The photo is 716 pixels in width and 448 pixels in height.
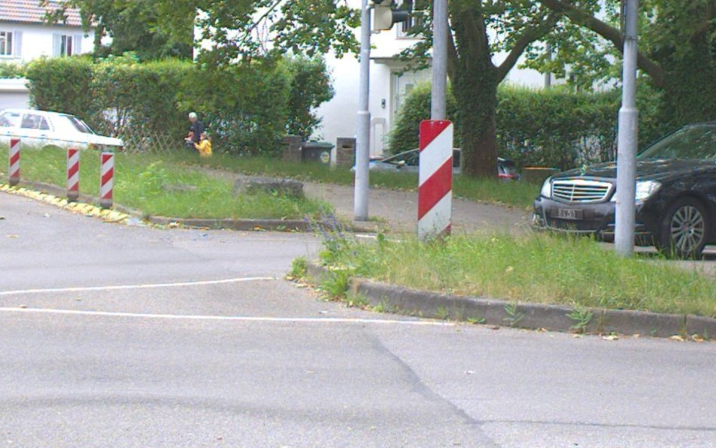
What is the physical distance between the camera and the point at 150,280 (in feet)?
66.1

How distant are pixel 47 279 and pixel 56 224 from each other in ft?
26.6

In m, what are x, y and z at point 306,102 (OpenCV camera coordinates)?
(-1.35, -3.15, 66.89)

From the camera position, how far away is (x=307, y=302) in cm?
1808

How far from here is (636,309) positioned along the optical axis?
16.2 meters

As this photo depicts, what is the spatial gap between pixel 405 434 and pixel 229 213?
17010 millimetres

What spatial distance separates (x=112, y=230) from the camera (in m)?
26.7

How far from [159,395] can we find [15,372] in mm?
1341

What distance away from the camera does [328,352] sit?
589 inches

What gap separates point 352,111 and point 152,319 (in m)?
54.4

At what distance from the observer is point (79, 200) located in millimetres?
32260

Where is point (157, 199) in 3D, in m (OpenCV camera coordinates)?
(-2.30, -0.27, 29.58)

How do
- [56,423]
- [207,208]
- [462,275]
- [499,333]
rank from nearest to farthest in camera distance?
[56,423] → [499,333] → [462,275] → [207,208]

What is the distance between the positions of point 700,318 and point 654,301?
331 mm

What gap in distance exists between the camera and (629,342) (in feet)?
51.5

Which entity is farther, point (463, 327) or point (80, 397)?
point (463, 327)

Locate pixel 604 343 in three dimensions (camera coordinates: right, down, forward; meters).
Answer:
(1.49, 0.72, 15.64)

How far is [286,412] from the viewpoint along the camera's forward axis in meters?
11.8

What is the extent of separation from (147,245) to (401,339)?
9120 mm

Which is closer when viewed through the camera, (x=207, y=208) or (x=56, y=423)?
(x=56, y=423)

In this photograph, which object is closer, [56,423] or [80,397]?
[56,423]

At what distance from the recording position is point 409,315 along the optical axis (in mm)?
16943

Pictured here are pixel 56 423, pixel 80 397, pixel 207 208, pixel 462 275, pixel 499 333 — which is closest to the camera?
pixel 56 423
